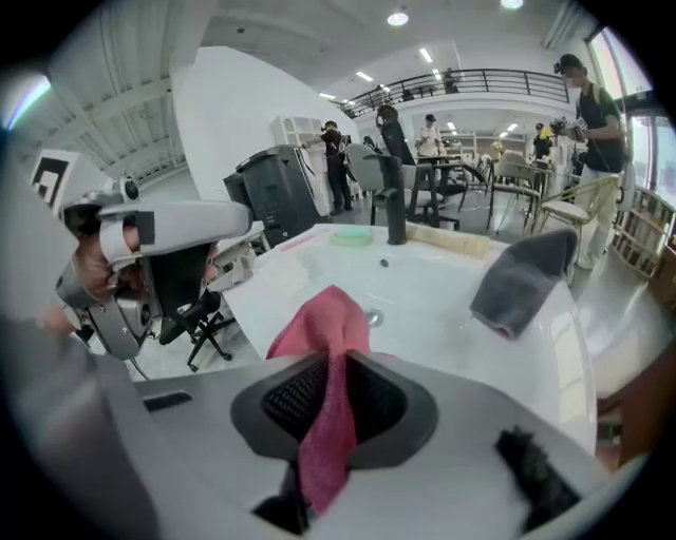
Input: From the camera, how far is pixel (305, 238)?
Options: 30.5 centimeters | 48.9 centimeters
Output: 48.9 centimeters
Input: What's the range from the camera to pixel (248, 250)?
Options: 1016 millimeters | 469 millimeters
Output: 1016 millimeters
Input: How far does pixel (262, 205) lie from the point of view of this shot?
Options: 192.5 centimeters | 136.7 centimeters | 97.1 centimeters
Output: 136.7 centimeters
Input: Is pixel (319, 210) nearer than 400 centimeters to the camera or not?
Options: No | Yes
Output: Yes
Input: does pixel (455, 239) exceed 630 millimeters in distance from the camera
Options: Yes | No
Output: No
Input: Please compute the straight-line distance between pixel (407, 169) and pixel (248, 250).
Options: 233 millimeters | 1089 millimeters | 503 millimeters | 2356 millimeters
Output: 1089 millimeters
